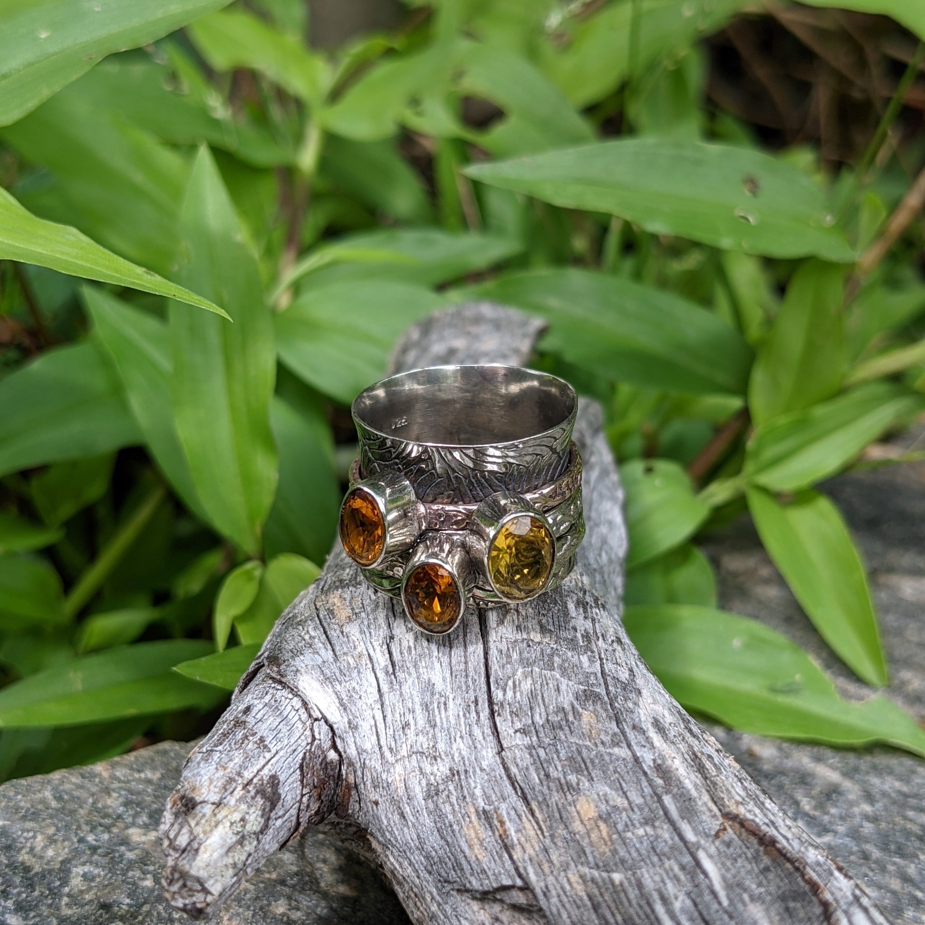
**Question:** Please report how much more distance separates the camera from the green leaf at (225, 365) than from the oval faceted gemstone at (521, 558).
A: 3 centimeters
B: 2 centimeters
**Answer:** A

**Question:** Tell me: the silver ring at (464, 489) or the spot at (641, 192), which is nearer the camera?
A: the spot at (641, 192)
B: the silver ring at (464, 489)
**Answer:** B

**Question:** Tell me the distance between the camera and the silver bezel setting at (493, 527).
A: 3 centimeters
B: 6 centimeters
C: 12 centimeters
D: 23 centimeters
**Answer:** C

